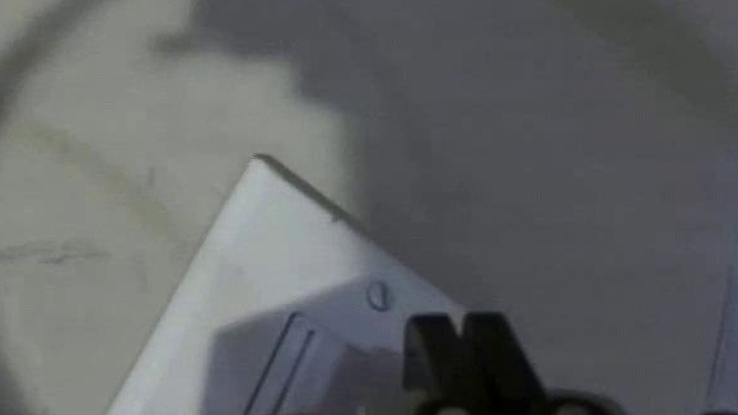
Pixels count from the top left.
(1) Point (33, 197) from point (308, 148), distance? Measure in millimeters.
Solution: approximately 61 mm
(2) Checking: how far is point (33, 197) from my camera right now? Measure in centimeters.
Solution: approximately 19.1 cm
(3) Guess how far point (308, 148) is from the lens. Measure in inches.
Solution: approximately 8.3 in
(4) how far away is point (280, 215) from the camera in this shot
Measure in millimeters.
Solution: approximately 201 mm
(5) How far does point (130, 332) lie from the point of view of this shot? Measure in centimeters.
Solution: approximately 19.2 cm
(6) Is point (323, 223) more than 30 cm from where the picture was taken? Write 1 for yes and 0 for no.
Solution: 0
